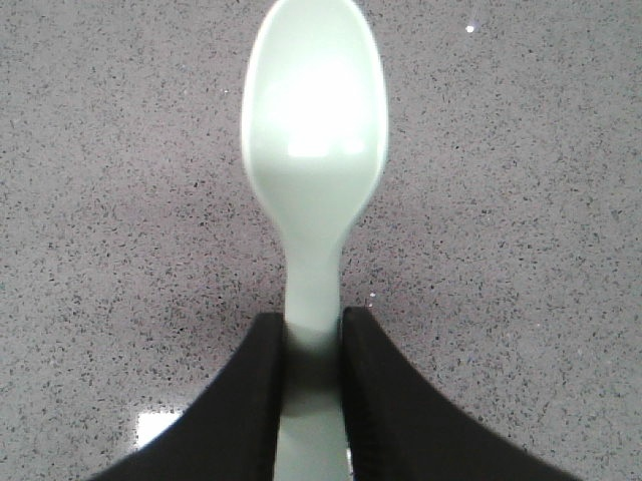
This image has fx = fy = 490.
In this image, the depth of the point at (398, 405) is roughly eight centimetres.
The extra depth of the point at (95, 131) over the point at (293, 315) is twenty-four centimetres.
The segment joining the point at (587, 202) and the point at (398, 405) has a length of thirty-three centimetres.
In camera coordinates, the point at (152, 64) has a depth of thirty-seven centimetres.
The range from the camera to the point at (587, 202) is thirty-six centimetres.
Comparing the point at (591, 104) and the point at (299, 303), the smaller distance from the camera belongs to the point at (299, 303).
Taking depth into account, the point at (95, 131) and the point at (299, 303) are twenty-nine centimetres apart.
